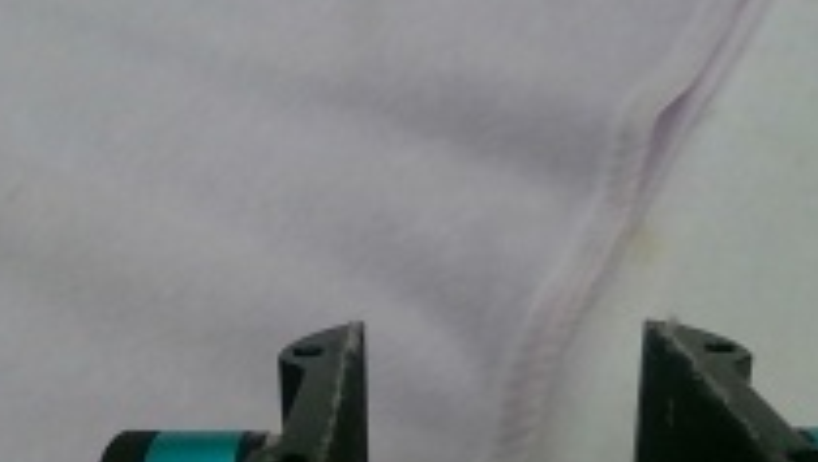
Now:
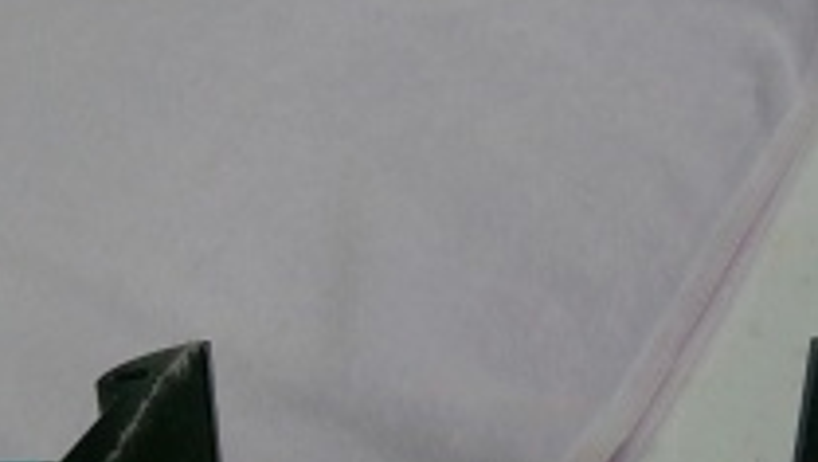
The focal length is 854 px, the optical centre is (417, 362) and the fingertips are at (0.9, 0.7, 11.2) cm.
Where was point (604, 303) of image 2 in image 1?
out of view
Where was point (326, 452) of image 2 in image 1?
[365, 135]
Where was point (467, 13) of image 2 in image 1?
out of view
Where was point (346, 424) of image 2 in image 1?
[384, 108]
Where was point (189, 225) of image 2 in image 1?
out of view
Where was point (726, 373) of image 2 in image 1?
[787, 32]
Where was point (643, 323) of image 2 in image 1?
out of view
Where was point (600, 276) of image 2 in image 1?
out of view
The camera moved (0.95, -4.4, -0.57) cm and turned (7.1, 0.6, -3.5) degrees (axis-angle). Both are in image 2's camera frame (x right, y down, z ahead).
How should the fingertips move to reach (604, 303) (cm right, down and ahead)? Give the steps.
Match in image 1: out of view, so can't triangulate
Depth ≈ 20.1 cm
Right of the camera = (x − centre x) × depth ÷ focal length = (604 − 417) × 20.1 ÷ 854 = 4.4 cm
Down from the camera = (y − centre y) × depth ÷ focal length = (303 − 362) × 20.1 ÷ 854 = -1.4 cm
From the fingertips = (right, down, depth) − fingertips = (4.4, -1.4, 20.1) − (0.9, 0.7, 11.2) = (3.5, -2.1, 8.9) cm
If I closed now, would that point be between the fingertips? no
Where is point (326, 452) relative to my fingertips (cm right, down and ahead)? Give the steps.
Match in image 1: (365, 135)
Lens distortion: small
Corrected for the turn = (365, 135) rotated by (-7.1, -0.6, 3.5) degrees = (368, 242)
Disparity in y = 242 − 452 = -210 px
Pixels from centre = 242 − 362 = -120 px
Depth = (focal length × move down − pixels from centre × move ahead) ÷ disparity = (854 × (-4.4) − (-120) × (-0.57)) ÷ (-210) = (-3757.6 − 68.4) ÷ (-210) = -3826 ÷ (-210) = 18.2 cm
Right of the camera = (x − centre x) × depth ÷ focal length = (326 − 417) × 18.2 ÷ 854 = -1.9 cm
Down from the camera = (y − centre y) × depth ÷ focal length = (452 − 362) × 18.2 ÷ 854 = 1.9 cm
From the fingertips = (right, down, depth) − fingertips = (-1.9, 1.9, 18.2) − (0.9, 0.7, 11.2) = (-2.8, 1.2, 7.0) cm
If I closed now, would that point be between the fingertips? no
